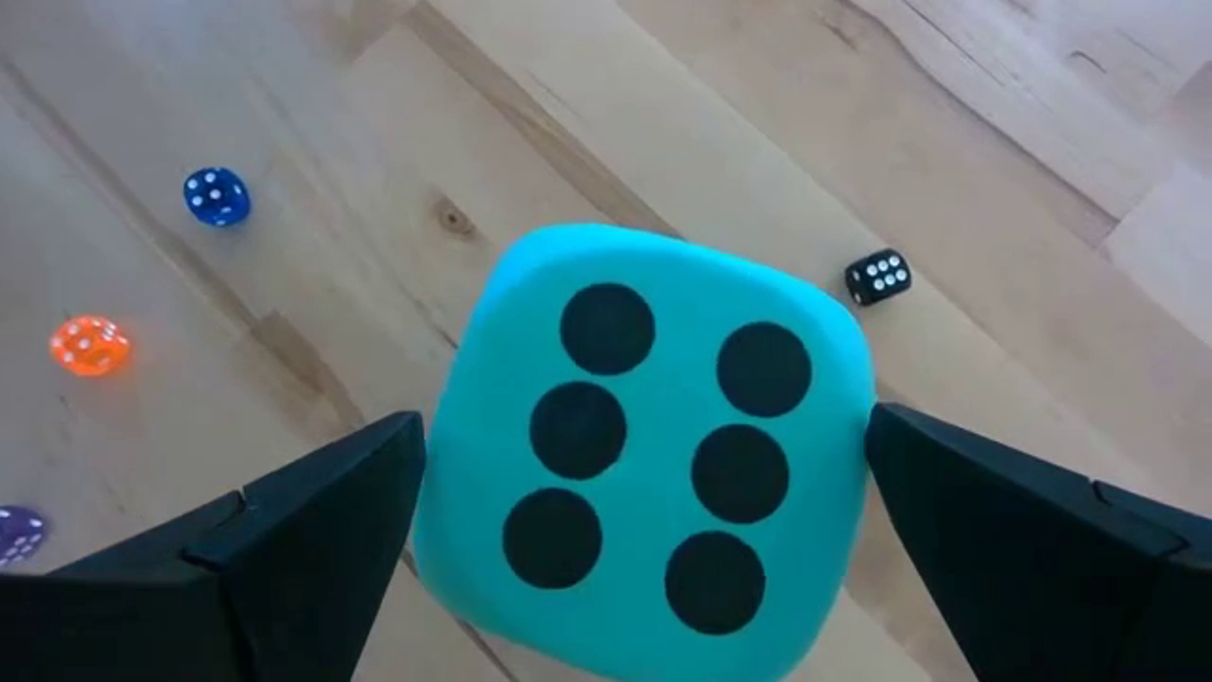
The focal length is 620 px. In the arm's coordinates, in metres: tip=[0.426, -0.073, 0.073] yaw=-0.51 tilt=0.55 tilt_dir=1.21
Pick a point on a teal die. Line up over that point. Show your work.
Teal die: pixel (644, 455)
Spot straight below the gripper: (662, 443)
Gap right in the image ≈ -0.003 m
Gap up in the image ≈ -0.001 m
Image right, in the arm's axes = (cos(yaw), sin(yaw)) = (cos(-0.51), sin(-0.51)) = (0.873, -0.488)
Image up, in the arm's axes = (-sin(yaw), cos(yaw)) = (0.488, 0.873)
Move = gap right × image right + gap up × image up = -0.003 × (0.873, -0.488) + (-0.001) × (0.488, 0.873) = (-0.003, 0.001) m
New position = tip + move = (0.426, -0.073) + (-0.003, 0.001) = (0.423, -0.072) m
Length of the move = √((-0.003)² + 0.001²) = 0.003 m
Lined up before moving (within 0.02 m)? 0.003 < 0.02, so yes
